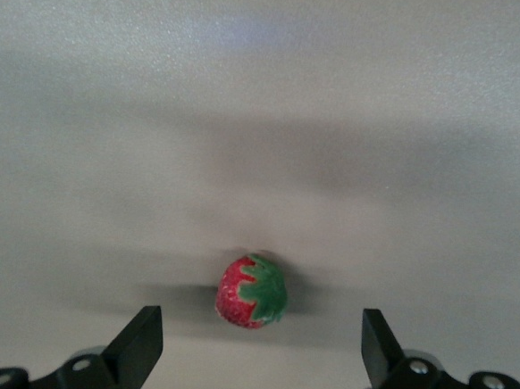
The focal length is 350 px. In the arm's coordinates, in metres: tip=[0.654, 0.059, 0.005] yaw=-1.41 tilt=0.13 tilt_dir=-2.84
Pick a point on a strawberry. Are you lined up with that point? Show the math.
Strawberry: pixel (251, 295)
Where the gripper would land: (265, 307)
Gap right in the image ~ -0.004 m
Gap up in the image ~ 0.022 m
Image right, in the arm's axes = (cos(yaw), sin(yaw)) = (cos(-1.41), sin(-1.41)) = (0.160, -0.987)
Image up, in the arm's axes = (-sin(yaw), cos(yaw)) = (0.987, 0.160)
Move = gap right * image right + gap up * image up = -0.004 * (0.160, -0.987) + 0.022 * (0.987, 0.160) = (0.021, 0.007) m
Goal = tip + move = (0.654, 0.059) + (0.021, 0.007) = (0.675, 0.066) m
Length of the move = sqrt(0.021**2 + 0.007**2) = 0.022 m
Lined up (within 0.02 m)? 0.022 >= 0.02, so no
